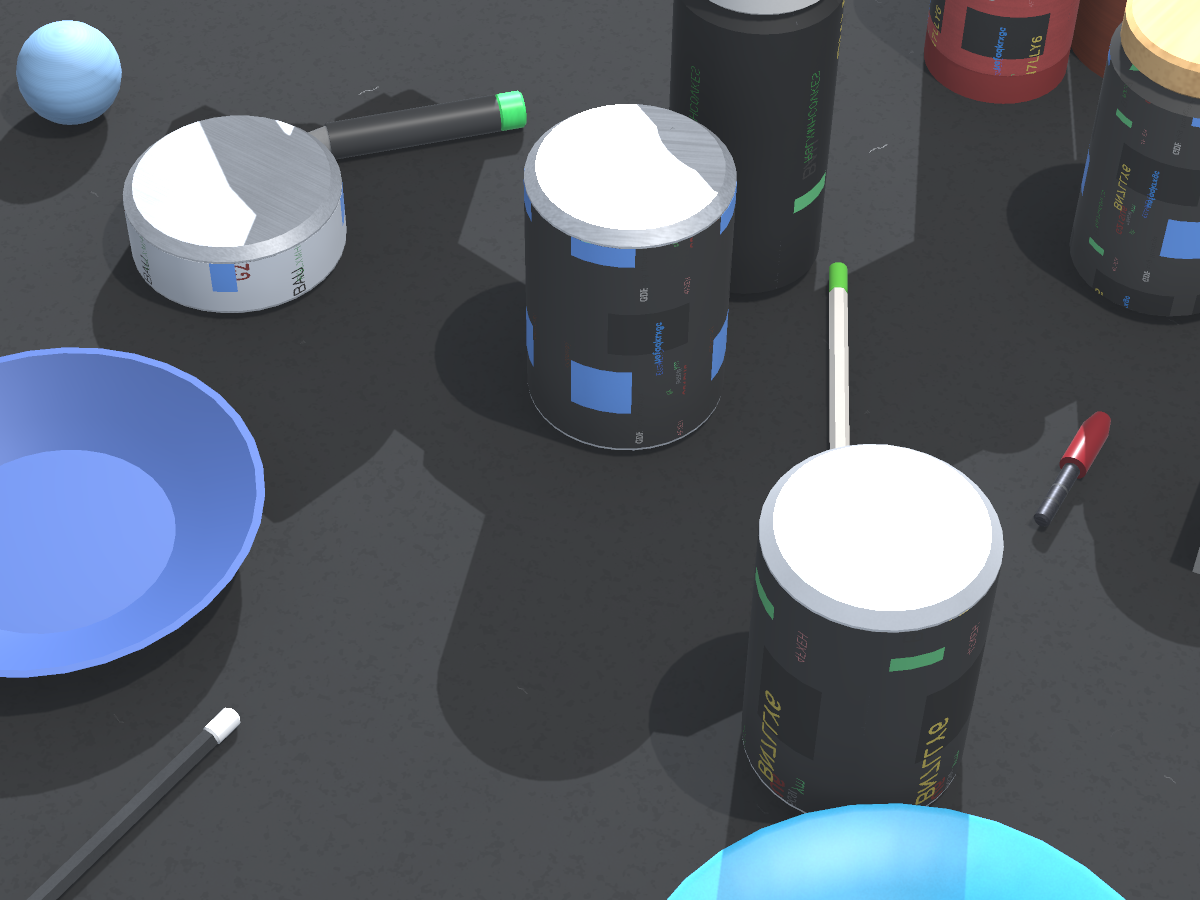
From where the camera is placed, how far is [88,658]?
32.05 inches

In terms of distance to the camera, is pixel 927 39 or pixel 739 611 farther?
pixel 927 39

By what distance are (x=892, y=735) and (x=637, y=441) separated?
0.608 ft

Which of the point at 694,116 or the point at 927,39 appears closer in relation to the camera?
the point at 694,116

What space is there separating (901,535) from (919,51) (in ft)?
1.275

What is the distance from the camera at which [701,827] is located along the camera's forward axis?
2.619 ft

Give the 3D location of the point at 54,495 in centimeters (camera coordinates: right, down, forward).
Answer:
(-19.7, 1.6, 88.7)

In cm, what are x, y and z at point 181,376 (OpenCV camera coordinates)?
(-15.3, -2.7, 90.0)

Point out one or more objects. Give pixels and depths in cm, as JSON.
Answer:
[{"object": "marker", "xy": [423, 125], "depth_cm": 101.3}]

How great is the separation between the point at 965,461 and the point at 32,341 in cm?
35.8

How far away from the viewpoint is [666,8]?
108.7 centimetres

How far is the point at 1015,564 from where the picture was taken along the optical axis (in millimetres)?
874

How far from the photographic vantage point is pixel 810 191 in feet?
3.057

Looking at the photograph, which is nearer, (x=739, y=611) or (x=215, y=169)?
(x=739, y=611)

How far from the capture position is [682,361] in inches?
34.53

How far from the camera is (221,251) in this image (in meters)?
0.930

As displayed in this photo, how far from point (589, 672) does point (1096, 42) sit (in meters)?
0.391

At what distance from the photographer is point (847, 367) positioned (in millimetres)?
933
